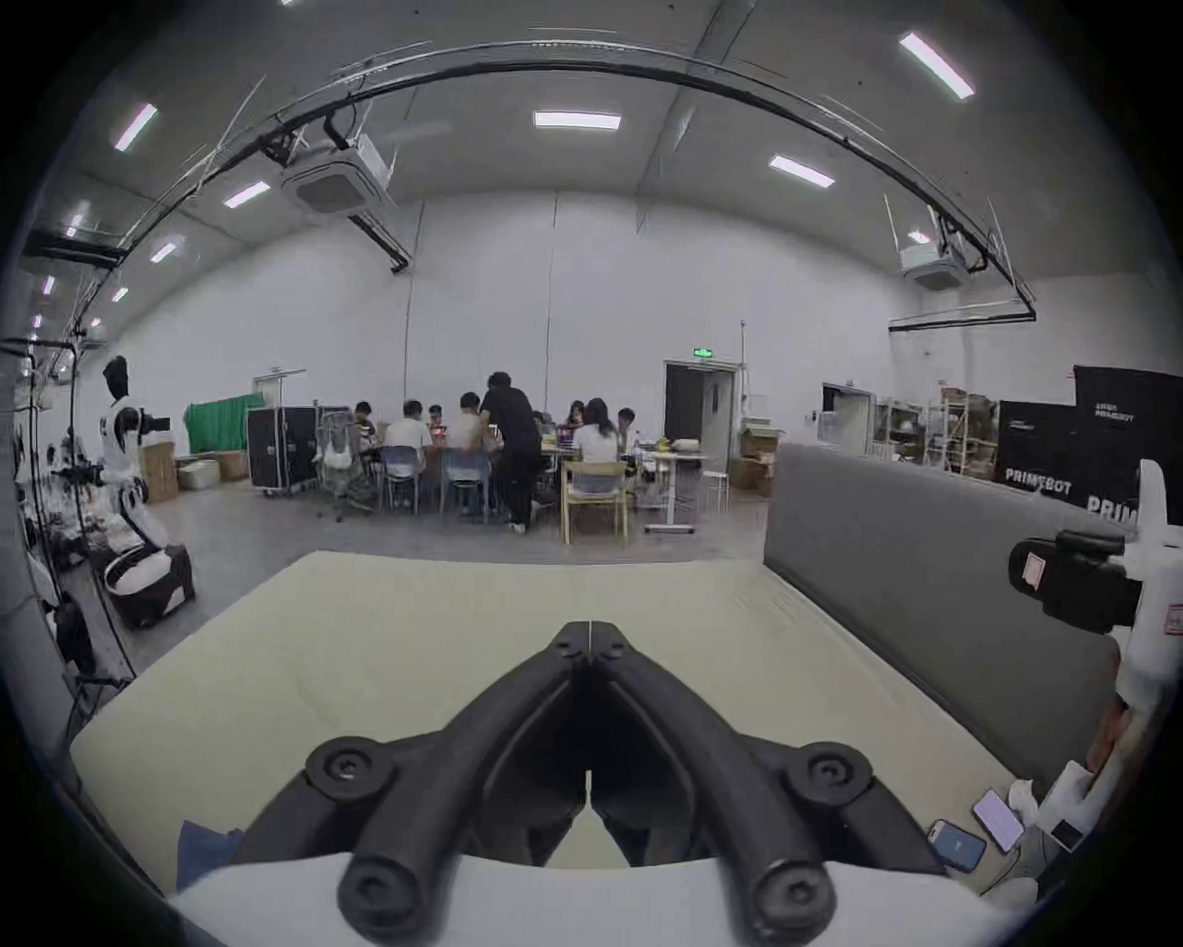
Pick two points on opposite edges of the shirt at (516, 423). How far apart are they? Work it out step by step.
Actual size: about 67.0 cm
Edge pixels: (494, 388), (535, 453)
Apparent size = sqrt((535 - 494)^2 + (453 - 388)^2) = 77 px
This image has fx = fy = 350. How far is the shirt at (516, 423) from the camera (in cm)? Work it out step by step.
Distance = focal length * actual size / apparent size = 350 * 67.0 / 77 = 304.5 cm
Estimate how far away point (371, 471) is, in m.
3.617
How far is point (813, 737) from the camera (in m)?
0.470
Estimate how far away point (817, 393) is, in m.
6.345
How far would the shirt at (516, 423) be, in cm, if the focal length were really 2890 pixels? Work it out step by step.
Distance = focal length * actual size / apparent size = 2890 * 67.0 / 77 = 2514.7 cm
